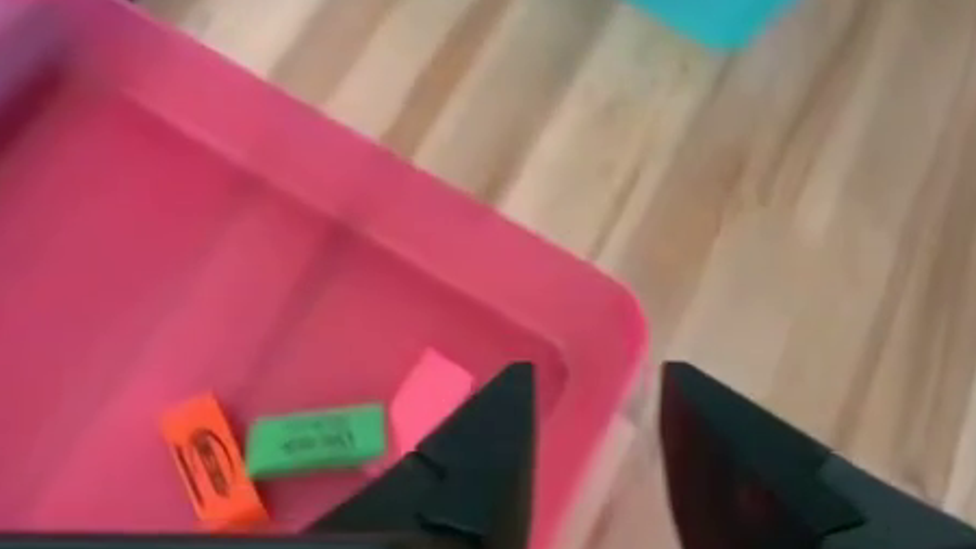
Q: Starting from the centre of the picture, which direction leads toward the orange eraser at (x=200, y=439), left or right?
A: left
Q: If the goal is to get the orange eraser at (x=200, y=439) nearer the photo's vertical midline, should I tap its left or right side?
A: left
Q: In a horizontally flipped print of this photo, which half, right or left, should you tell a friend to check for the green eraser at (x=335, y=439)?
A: right
